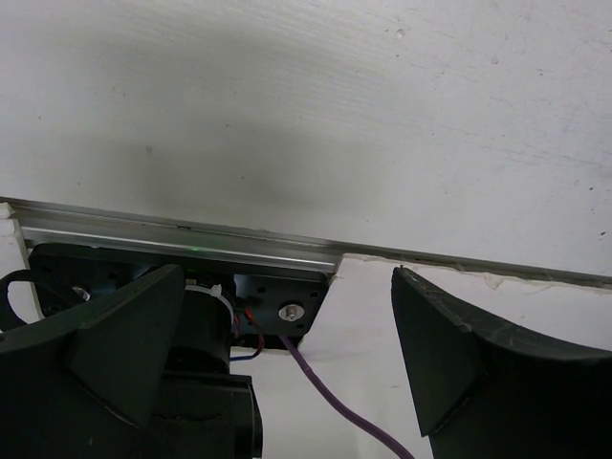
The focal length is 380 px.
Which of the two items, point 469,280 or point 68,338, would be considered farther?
point 469,280

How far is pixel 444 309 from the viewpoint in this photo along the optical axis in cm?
9.7

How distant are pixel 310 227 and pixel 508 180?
0.132 meters

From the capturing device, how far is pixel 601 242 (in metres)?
0.293

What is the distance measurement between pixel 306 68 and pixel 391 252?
0.490 feet

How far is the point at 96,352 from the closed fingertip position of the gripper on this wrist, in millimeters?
76

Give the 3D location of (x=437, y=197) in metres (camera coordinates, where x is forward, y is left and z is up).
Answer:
(0.245, -0.091, 0.023)

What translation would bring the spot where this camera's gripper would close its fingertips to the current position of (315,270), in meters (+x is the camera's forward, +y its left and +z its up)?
(0.130, -0.017, -0.011)

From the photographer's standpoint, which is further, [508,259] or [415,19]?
[508,259]

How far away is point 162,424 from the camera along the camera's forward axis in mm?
162

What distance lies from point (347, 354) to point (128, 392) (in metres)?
0.278

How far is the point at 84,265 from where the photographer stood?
0.244 m

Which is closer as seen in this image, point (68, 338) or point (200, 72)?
point (68, 338)

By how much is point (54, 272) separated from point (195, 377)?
0.131 m

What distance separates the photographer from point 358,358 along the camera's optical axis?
361mm

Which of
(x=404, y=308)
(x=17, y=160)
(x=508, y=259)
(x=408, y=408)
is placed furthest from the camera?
(x=408, y=408)

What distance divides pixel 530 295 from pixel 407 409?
8.62 inches

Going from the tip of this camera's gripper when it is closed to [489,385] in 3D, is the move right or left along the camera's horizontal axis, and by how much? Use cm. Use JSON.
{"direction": "right", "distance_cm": 4.2}

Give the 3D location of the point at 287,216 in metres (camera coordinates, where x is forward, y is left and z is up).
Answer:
(0.242, 0.007, 0.011)

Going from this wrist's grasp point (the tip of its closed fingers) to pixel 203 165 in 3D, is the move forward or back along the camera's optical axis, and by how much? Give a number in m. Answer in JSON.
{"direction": "forward", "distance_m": 0.062}

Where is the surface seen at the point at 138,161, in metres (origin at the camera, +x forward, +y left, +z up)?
(0.205, 0.088, 0.040)

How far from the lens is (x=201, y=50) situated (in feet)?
0.565

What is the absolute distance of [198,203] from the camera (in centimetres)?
22.8

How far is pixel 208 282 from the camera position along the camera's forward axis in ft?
0.846

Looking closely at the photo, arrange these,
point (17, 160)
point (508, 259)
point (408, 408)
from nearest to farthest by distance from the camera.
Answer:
point (17, 160) < point (508, 259) < point (408, 408)

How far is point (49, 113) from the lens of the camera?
0.183 metres

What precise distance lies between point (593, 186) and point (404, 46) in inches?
6.97
